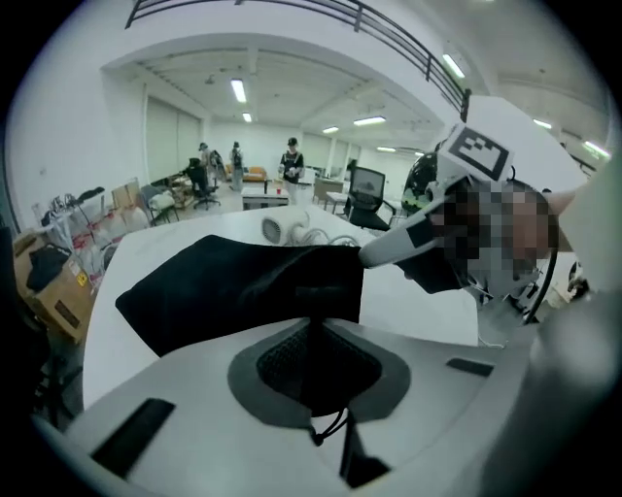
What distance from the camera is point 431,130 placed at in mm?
2687

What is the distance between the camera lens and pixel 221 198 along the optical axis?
11.769 feet

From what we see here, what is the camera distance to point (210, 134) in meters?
4.081

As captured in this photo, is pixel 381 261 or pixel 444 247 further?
pixel 381 261

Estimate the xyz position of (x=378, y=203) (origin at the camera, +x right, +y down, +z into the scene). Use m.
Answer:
(0.874, -0.570, 1.859)

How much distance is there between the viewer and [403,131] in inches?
137.74

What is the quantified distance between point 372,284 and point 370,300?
43 millimetres

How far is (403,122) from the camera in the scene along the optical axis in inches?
117.00

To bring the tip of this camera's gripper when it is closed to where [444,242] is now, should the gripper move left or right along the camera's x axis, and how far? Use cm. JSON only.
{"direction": "right", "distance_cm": 10.4}

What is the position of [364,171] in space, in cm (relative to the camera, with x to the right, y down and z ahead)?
(65.4, -95.2, 171.8)

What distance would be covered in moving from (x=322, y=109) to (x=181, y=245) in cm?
524.8

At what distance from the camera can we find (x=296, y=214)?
1.145 ft

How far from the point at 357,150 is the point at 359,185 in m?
4.793

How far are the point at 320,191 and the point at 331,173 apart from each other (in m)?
1.960

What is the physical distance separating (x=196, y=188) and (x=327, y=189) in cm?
350.2

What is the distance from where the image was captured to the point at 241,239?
331 mm

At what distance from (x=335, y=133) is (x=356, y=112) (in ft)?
5.890

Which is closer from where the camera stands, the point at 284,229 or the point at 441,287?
the point at 441,287

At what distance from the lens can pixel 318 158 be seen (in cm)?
560.3

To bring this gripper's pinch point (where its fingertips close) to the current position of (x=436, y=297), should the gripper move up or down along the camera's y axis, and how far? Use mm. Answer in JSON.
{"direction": "down", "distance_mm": 67}

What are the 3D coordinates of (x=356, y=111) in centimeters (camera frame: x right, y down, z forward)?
(120.1, -382.4, 322.8)

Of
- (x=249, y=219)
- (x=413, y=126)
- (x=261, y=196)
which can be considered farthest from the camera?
(x=413, y=126)

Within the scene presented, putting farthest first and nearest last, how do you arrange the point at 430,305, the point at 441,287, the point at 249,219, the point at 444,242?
the point at 249,219
the point at 430,305
the point at 441,287
the point at 444,242

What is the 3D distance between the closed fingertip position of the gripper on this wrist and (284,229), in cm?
22.2

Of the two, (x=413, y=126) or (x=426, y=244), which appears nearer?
(x=426, y=244)

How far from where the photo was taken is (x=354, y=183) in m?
1.752

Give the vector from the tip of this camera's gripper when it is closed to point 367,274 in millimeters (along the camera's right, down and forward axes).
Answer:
(110, 10, 199)
